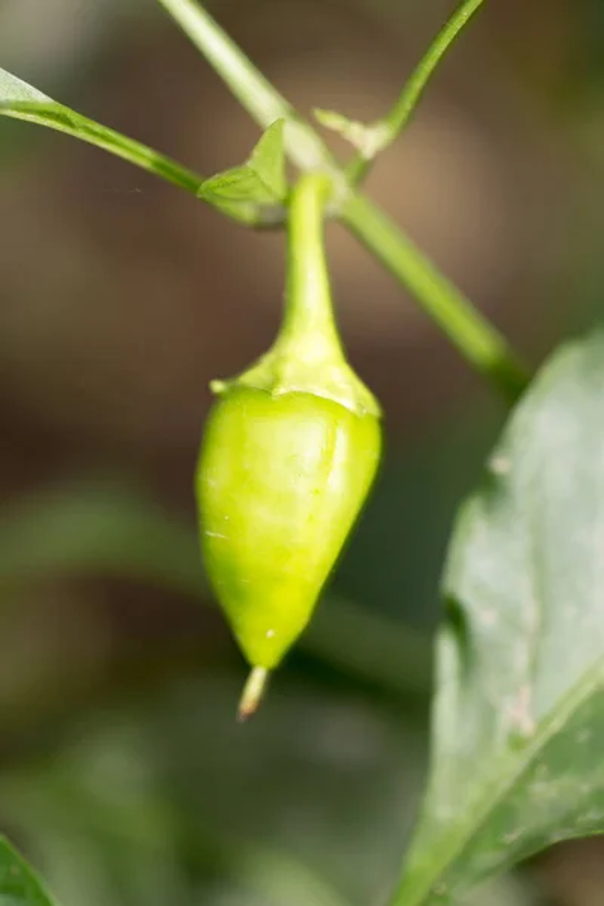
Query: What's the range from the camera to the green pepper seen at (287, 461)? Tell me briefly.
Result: The distance from the camera to the green pepper seen at (287, 461) is 16.6 cm.
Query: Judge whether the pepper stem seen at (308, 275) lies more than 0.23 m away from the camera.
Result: no
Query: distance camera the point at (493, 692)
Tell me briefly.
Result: Measured from the camera, the point at (493, 692) is 18.7 cm away.
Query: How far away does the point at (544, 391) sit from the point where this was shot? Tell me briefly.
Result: The distance between the lens and the point at (544, 391) is 18.4 cm.
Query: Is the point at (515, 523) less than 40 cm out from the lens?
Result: yes
